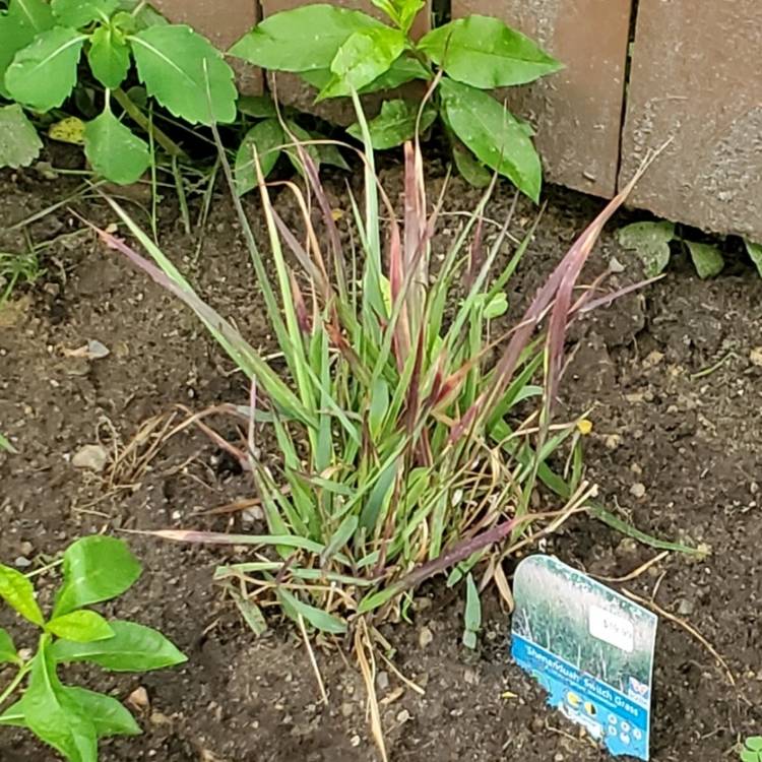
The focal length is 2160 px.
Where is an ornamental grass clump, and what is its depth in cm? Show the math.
Pixel: (389, 399)
Edges: (361, 119), (393, 615)
Size in pixels = √((393 − 361)² + (615 − 119)²) = 497 px
True size ≈ 32.2 cm
Depth = focal length × true size ÷ size in pixels = 2160 × 32.2 ÷ 497 = 139.9 cm
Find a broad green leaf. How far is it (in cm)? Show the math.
Pixel: (487, 53)
Edges: (421, 40), (562, 67)
Size in pixels = √((562 − 421)² + (67 − 40)²) = 144 px
True size ≈ 10.3 cm
Depth = focal length × true size ÷ size in pixels = 2160 × 10.3 ÷ 144 = 154.5 cm
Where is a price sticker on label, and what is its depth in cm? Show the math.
Pixel: (612, 629)
Edges: (589, 612), (634, 645)
Size in pixels = √((634 − 589)² + (645 − 612)²) = 56 px
True size ≈ 3.5 cm
Depth = focal length × true size ÷ size in pixels = 2160 × 3.5 ÷ 56 = 135.0 cm
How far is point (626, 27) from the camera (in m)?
1.554
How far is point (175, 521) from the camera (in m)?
1.483
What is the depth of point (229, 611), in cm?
144.5
